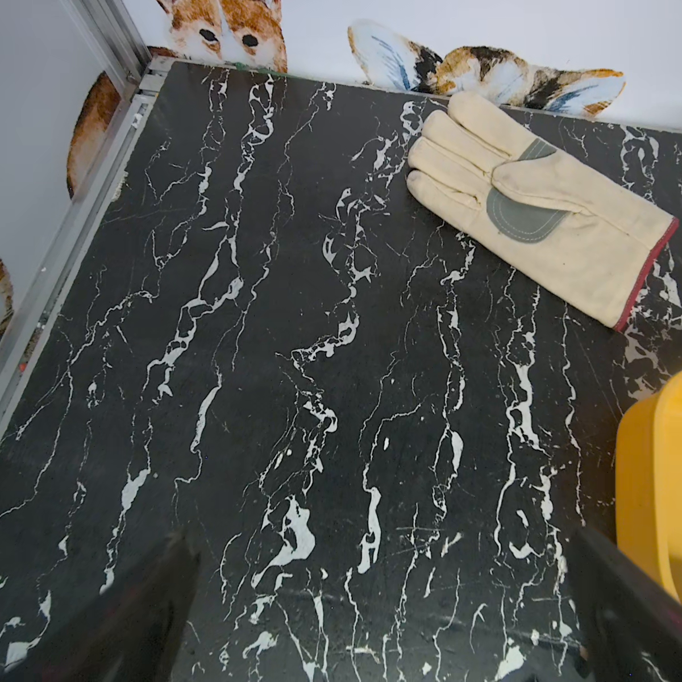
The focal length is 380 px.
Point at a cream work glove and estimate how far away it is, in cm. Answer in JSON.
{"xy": [512, 190], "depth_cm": 34.9}
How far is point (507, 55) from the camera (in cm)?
39.4
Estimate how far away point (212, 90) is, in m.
0.407
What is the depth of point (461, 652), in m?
0.249
